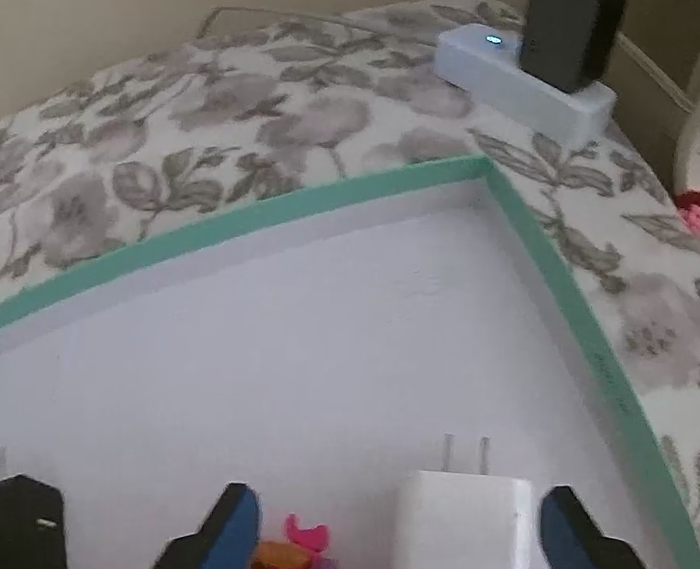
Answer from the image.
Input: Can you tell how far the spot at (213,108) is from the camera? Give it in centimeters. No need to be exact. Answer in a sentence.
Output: The spot at (213,108) is at a depth of 30 cm.
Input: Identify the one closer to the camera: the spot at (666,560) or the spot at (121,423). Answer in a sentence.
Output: Of the spot at (121,423) and the spot at (666,560), the one nearer the lens is the spot at (666,560).
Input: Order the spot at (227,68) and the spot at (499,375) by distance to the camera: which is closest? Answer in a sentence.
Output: Depth-wise, of the spot at (227,68) and the spot at (499,375), the nearer is the spot at (499,375).
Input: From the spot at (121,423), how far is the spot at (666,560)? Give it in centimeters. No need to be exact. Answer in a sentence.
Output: From the spot at (121,423) to the spot at (666,560) it is 22 cm.
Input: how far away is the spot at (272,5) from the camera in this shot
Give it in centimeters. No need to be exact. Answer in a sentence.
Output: The spot at (272,5) is at a depth of 40 cm.
